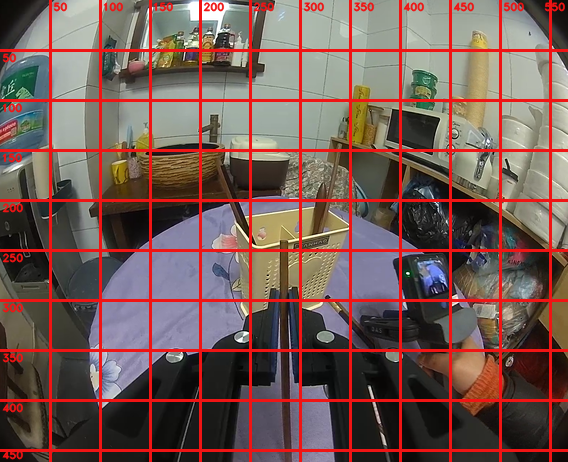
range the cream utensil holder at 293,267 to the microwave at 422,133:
0.963 metres
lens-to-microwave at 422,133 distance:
0.800 metres
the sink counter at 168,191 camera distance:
0.765 metres
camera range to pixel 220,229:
0.538 metres
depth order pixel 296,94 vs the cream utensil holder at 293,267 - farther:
Pixel 296,94
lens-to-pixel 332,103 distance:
1.222 metres
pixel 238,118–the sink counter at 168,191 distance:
0.600 metres
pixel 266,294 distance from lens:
0.275 metres
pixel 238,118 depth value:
1.091 metres
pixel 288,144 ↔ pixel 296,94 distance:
0.322 metres
